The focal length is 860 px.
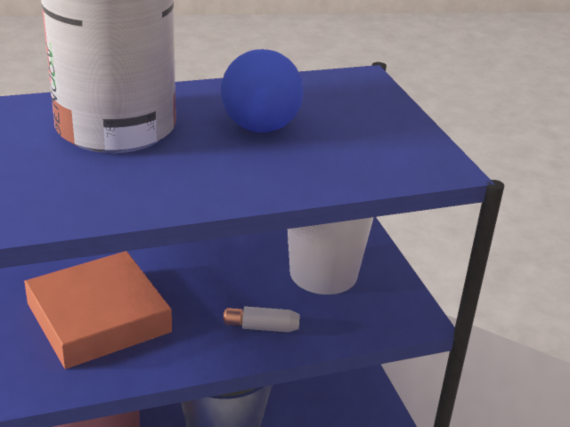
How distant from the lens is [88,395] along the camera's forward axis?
0.560 m

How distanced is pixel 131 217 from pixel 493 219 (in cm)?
23.6

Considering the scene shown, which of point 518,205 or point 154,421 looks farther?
point 518,205

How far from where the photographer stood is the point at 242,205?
520 mm

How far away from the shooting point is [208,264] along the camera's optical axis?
685 mm

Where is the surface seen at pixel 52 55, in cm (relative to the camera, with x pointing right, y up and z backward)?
(-14.5, 9.9, -53.4)

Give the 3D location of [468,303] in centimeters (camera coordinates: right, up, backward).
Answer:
(13.0, -6.4, -60.4)

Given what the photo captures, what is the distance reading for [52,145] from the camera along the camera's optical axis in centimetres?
56.7

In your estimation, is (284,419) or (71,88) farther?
(284,419)

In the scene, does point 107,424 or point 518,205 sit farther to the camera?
point 518,205

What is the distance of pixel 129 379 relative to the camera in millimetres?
574

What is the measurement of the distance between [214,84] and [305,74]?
0.250 ft

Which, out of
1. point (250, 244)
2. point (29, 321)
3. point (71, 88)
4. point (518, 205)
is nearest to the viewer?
point (71, 88)

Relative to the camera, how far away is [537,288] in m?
1.976

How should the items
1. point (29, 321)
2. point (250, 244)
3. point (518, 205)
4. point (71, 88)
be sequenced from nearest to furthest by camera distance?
1. point (71, 88)
2. point (29, 321)
3. point (250, 244)
4. point (518, 205)

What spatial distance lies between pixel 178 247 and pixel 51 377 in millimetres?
168

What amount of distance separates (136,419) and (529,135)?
2.155m

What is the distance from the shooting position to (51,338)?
1.937ft

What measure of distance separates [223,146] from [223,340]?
0.459 ft

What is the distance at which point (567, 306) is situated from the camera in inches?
75.87

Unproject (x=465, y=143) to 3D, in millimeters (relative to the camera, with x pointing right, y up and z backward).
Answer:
(537, 208, -2548)

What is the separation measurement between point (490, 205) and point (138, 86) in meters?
0.239

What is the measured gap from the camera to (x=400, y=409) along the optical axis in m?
0.743
